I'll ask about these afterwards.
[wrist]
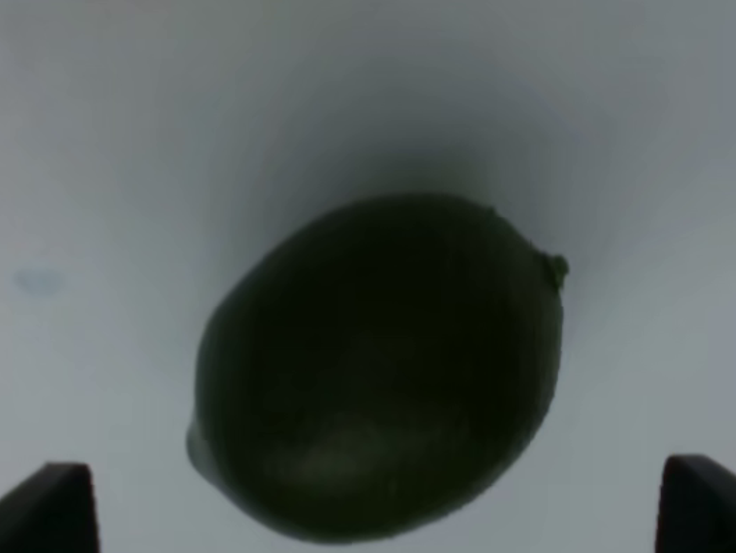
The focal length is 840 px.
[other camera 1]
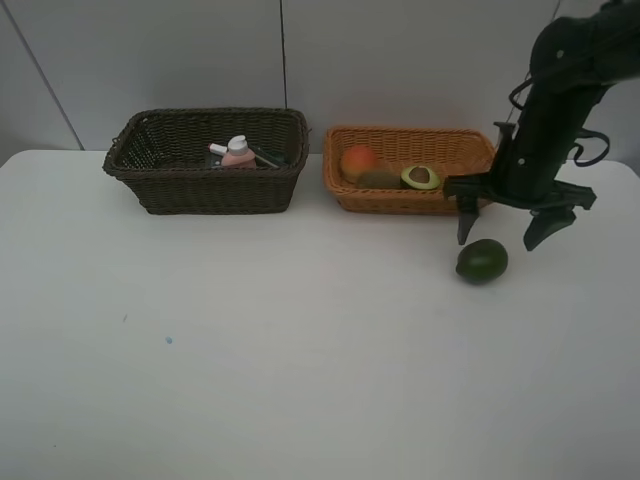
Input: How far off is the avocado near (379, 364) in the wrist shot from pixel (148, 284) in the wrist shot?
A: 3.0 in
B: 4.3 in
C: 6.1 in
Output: A: 3.0 in
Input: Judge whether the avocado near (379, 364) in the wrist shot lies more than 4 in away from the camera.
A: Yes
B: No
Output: A: Yes
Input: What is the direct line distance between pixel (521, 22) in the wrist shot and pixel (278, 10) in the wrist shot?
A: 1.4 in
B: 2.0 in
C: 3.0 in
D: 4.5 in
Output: B: 2.0 in
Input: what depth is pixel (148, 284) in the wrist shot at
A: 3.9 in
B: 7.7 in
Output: B: 7.7 in
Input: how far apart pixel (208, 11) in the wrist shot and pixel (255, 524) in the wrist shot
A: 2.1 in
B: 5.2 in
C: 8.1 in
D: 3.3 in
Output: B: 5.2 in
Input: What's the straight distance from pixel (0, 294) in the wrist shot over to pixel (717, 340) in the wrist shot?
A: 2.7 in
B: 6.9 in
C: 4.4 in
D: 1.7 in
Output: B: 6.9 in
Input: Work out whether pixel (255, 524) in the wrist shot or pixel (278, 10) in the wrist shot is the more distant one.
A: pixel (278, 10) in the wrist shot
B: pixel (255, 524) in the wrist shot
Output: B: pixel (255, 524) in the wrist shot
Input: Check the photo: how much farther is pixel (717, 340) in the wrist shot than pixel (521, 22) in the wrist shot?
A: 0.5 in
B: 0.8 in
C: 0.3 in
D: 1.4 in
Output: D: 1.4 in
